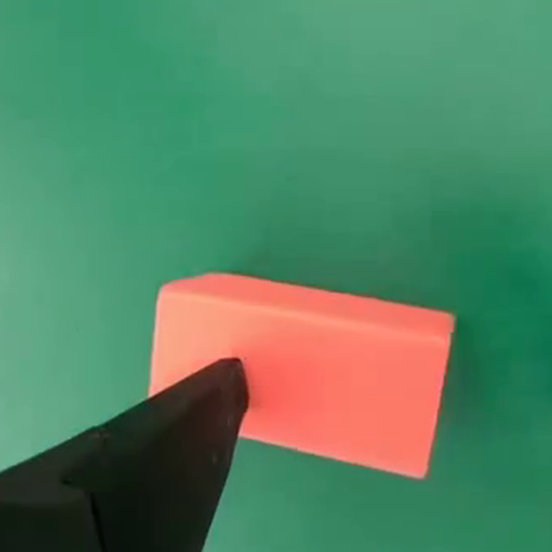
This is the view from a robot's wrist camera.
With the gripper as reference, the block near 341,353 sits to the left.
